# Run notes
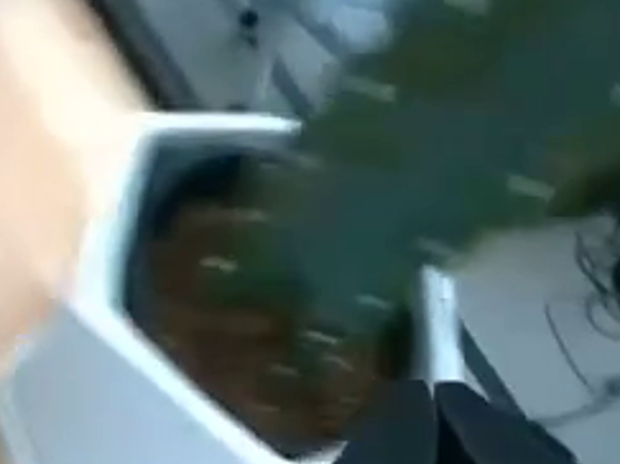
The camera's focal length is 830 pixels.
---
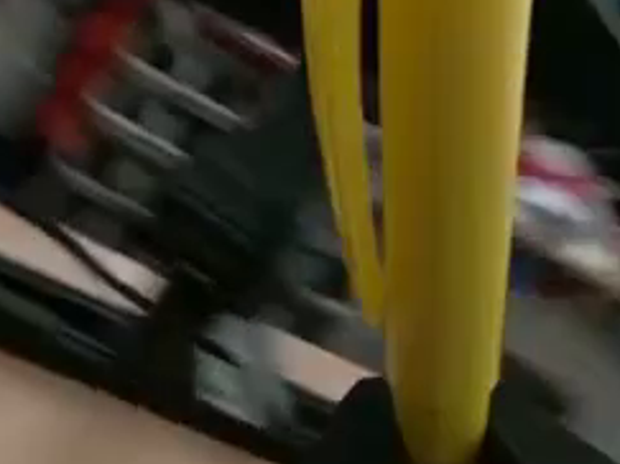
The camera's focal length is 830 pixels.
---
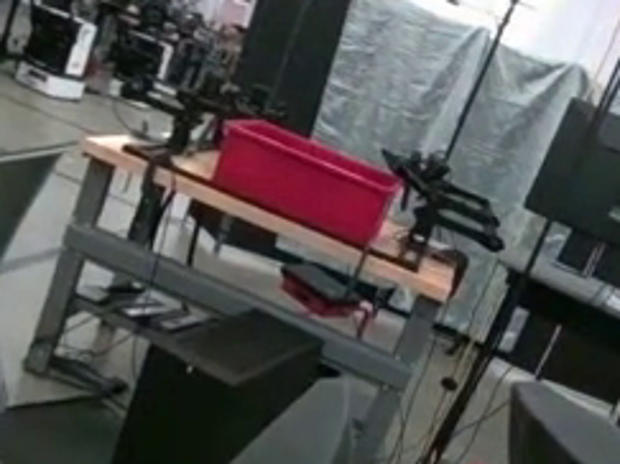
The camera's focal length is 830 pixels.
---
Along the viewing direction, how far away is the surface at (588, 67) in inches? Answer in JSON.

{"value_in": 172.3}

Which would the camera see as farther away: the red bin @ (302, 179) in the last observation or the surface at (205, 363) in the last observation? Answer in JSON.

{"value": "red bin @ (302, 179) in the last observation"}

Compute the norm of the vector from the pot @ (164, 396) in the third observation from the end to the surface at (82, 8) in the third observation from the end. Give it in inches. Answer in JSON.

{"value_in": 12.7}

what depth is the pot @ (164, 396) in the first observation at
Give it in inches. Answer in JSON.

{"value_in": 8.7}

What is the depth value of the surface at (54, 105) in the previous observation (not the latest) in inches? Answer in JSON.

{"value_in": 97.3}

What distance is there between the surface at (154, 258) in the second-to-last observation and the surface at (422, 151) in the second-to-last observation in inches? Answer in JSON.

{"value_in": 17.7}

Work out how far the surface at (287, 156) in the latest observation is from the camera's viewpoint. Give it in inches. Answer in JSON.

{"value_in": 101.5}

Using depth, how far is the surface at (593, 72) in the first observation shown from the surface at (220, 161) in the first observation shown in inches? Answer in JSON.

{"value_in": 6.5}

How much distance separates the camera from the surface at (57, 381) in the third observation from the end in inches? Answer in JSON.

{"value_in": 10.0}

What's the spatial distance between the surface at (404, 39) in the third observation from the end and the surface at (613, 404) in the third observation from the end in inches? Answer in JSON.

{"value_in": 80.9}

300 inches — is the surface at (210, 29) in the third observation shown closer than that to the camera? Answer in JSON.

{"value": true}

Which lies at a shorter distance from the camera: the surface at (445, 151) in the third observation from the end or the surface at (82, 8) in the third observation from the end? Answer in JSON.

{"value": "surface at (445, 151) in the third observation from the end"}

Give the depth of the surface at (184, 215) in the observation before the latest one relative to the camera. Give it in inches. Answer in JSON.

{"value_in": 18.6}

